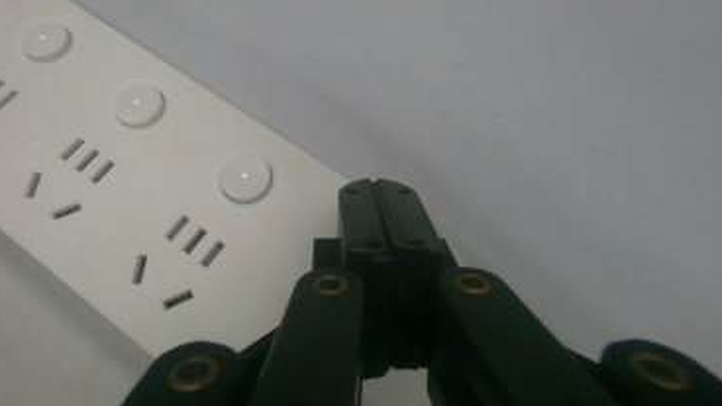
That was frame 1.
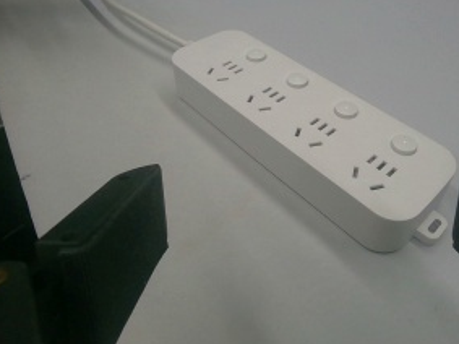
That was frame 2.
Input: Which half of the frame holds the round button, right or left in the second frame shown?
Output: Right.
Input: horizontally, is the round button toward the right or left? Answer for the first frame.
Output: Left.
